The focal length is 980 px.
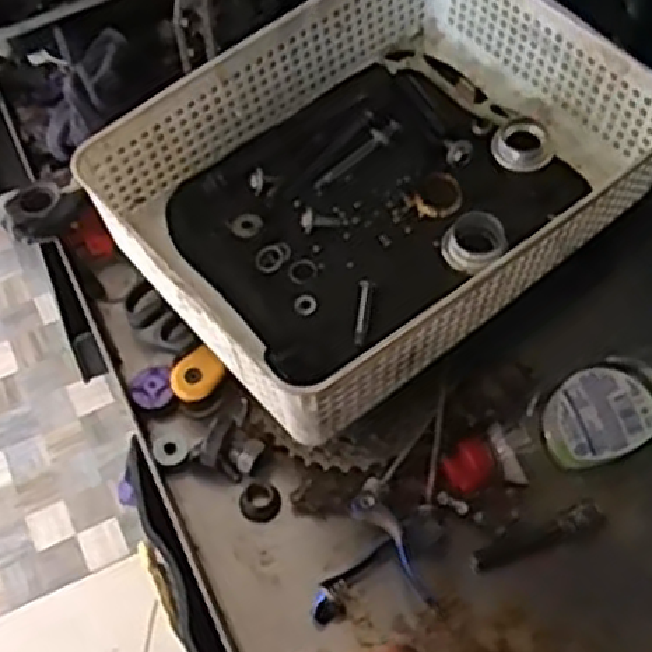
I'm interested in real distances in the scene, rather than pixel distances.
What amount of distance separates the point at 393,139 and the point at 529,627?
1.126 ft

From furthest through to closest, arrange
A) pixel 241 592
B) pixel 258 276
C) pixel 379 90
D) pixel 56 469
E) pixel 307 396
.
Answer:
pixel 56 469
pixel 379 90
pixel 258 276
pixel 241 592
pixel 307 396

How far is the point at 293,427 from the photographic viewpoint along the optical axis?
583 mm

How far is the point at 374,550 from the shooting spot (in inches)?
23.30

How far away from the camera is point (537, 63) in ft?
2.311

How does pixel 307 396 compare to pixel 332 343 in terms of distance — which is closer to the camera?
pixel 307 396

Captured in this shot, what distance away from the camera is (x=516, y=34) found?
703 mm

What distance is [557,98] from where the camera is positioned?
2.317ft

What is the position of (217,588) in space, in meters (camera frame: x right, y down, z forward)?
(-0.067, 0.162, 0.602)

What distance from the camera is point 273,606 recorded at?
0.591m

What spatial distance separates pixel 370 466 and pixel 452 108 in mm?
274

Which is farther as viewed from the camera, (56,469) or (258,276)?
(56,469)

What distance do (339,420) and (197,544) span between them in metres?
0.125

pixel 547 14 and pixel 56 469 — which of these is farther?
pixel 56 469

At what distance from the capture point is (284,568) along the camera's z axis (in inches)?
23.77

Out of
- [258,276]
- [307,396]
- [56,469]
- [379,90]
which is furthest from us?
[56,469]

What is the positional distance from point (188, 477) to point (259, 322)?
0.113 metres

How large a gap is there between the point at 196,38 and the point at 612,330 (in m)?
0.348

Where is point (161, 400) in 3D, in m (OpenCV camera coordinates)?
(-0.111, 0.051, 0.661)

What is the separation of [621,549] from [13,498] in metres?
1.172

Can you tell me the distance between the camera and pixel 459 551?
60.0 cm

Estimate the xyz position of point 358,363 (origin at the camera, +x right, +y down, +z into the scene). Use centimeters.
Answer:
(1.8, 2.0, 52.9)

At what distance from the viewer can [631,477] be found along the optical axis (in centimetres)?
62.3
